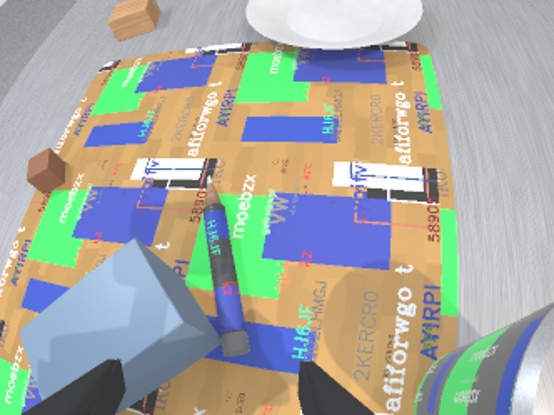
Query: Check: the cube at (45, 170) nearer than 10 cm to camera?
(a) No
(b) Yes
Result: a
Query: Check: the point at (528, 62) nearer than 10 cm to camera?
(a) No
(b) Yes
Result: a
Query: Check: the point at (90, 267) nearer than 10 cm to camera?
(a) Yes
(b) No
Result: b
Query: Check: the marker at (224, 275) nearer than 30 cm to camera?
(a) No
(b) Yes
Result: b
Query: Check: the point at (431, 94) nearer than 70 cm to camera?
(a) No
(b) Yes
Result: b
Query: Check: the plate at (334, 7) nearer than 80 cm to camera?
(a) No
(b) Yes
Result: b
